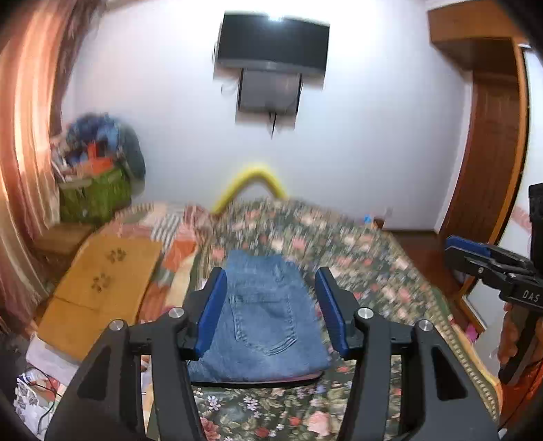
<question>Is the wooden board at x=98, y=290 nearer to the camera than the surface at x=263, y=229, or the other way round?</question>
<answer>wooden board at x=98, y=290</answer>
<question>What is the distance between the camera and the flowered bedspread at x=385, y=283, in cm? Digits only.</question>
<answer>50.4</answer>
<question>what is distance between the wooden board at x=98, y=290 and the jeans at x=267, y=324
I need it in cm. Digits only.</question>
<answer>52.1</answer>
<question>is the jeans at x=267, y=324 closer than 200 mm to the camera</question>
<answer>no</answer>
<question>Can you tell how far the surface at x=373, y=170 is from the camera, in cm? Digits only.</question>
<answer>161.3</answer>
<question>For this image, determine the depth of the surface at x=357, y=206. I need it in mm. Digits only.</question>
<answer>1769</answer>
